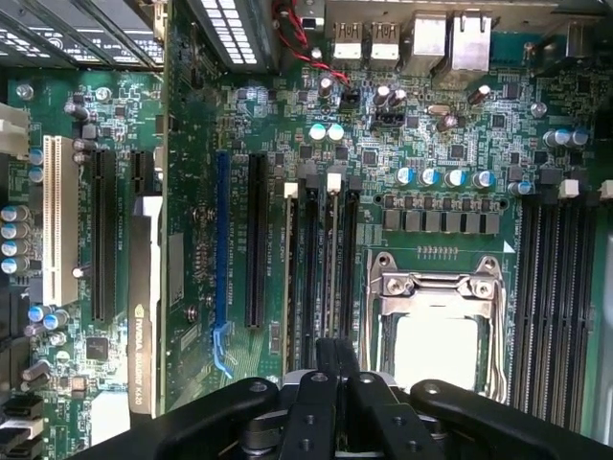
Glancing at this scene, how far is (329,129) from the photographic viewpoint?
19.0cm

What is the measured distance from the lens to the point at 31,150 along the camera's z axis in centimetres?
19.5

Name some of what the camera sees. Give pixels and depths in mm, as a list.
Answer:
- socket (436, 327): 196 mm

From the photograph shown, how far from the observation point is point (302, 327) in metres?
0.20

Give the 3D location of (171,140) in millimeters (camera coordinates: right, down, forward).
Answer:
(-47, -33, 131)

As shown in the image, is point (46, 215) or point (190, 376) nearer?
point (190, 376)

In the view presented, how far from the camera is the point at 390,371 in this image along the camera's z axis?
0.20 m

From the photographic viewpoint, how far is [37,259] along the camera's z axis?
0.658 feet

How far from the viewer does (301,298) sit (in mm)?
199

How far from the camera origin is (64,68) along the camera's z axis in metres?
0.20

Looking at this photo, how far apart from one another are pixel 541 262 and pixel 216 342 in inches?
6.88

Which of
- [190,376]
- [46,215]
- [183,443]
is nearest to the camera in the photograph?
[183,443]

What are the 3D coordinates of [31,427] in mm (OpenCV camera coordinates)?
(-148, 104, 201)

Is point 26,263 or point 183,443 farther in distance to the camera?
point 26,263

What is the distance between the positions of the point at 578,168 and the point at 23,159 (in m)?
0.29

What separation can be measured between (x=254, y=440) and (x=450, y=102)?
0.18 meters

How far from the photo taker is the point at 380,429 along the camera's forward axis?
81 millimetres

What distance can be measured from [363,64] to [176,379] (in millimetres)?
170
